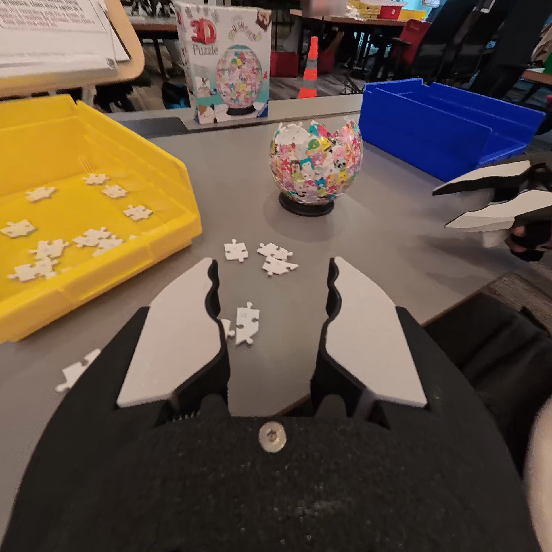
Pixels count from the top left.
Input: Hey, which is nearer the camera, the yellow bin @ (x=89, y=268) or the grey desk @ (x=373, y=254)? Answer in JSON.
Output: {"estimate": "yellow bin"}
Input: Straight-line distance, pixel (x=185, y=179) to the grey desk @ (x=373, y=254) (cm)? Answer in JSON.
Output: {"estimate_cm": 24.7}
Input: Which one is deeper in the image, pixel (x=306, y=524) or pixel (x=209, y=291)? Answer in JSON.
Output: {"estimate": "pixel (x=209, y=291)"}
